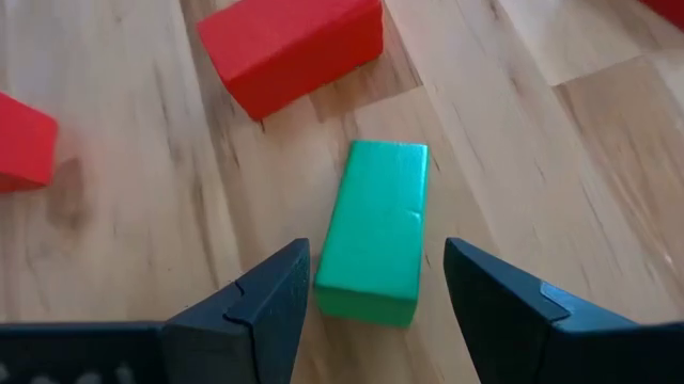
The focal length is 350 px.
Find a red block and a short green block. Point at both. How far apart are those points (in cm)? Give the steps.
Red block: at (294, 48), depth ~ 11.8 cm
Short green block: at (374, 229), depth ~ 11.2 cm
Gap across the image ~ 6.7 cm
Depth gap = 11.8 - 11.2 = 0.6 cm
Total distance = sqrt(gap across the image**2 + depth gap**2) = sqrt(6.7**2 + 0.6**2) = 6.7 cm
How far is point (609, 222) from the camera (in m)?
0.119
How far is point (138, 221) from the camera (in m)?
0.137
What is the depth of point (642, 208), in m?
0.119
